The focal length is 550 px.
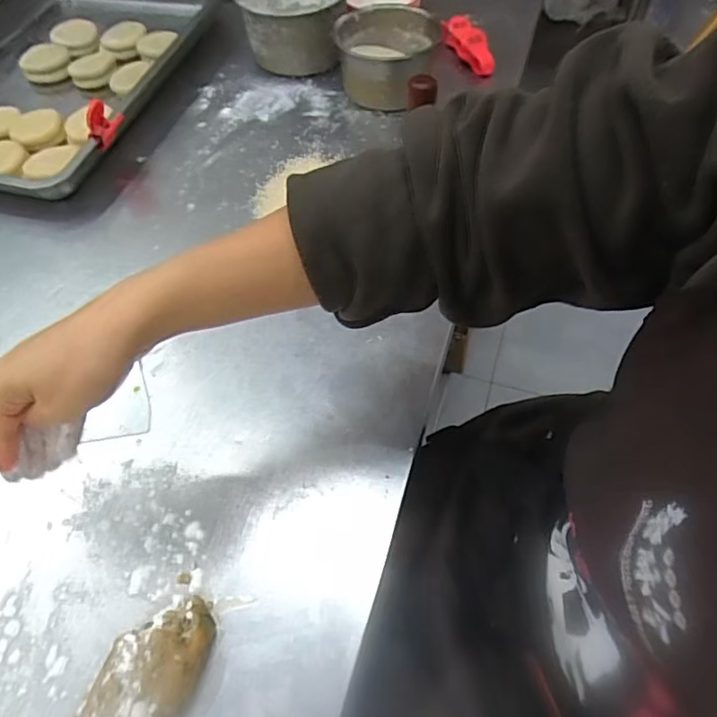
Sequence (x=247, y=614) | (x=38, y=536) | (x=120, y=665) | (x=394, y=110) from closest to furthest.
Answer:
1. (x=120, y=665)
2. (x=247, y=614)
3. (x=38, y=536)
4. (x=394, y=110)

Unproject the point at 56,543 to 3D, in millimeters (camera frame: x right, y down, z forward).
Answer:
(-226, 138, 430)

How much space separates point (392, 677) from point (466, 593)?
0.086 metres

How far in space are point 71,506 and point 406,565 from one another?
0.893 feet

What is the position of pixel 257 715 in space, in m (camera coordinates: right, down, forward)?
(-0.064, 0.225, 0.364)

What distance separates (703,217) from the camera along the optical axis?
20.9 cm

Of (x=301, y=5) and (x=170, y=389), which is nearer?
(x=170, y=389)

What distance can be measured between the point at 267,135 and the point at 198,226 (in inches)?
6.34

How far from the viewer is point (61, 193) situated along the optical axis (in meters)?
0.615

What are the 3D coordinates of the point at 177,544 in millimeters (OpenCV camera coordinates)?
(-135, 137, 423)

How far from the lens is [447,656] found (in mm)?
449

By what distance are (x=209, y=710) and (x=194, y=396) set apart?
233 millimetres

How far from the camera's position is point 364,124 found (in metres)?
0.690

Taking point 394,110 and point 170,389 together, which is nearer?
point 170,389

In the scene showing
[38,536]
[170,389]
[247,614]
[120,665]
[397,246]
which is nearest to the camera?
[397,246]

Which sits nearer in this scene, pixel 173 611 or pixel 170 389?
pixel 173 611

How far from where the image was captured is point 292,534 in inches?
16.67

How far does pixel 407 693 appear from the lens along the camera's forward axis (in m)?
0.442

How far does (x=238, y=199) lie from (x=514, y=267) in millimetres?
412

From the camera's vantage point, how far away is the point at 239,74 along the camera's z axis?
0.753 m

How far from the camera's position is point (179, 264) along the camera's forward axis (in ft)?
0.995

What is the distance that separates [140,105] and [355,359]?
0.463m

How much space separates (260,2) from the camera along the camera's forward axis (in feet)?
2.498
